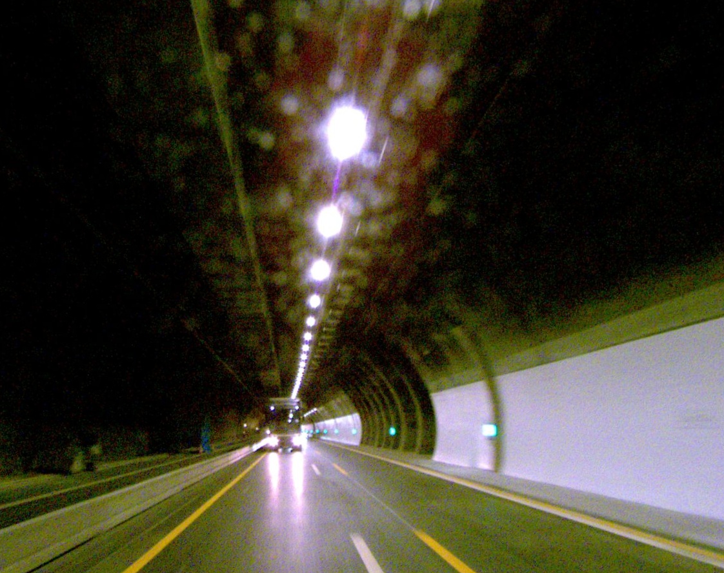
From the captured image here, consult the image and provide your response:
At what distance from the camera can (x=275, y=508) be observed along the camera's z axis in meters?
11.5

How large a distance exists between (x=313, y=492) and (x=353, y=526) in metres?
5.43

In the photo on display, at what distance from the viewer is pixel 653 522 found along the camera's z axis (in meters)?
9.51

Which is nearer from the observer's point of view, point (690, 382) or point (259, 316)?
point (690, 382)

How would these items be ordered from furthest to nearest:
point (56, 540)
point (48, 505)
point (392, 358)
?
point (392, 358) → point (48, 505) → point (56, 540)

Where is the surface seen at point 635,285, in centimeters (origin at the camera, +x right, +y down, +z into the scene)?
(446, 8, 1065)

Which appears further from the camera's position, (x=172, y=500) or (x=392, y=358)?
(x=392, y=358)

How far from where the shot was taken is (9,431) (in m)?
19.6

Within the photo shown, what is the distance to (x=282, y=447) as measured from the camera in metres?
42.1

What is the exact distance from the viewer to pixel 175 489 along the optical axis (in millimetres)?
13340

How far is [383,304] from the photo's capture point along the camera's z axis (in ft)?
76.2

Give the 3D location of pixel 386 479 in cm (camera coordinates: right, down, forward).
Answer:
(80, 606, 1822)

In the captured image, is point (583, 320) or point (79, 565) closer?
point (79, 565)

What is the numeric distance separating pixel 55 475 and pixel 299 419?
2605 cm

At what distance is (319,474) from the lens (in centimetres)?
2012

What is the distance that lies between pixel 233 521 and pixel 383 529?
2.82 meters

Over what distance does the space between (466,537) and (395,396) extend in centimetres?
2618

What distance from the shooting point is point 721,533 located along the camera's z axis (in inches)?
332

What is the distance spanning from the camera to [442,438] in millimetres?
25391

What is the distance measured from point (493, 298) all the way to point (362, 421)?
39.2m

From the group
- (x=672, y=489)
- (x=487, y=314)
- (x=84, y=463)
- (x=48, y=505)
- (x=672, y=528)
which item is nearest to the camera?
(x=672, y=528)

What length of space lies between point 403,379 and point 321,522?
24435 mm

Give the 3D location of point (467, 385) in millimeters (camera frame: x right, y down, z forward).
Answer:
(3687, 3526, 21212)
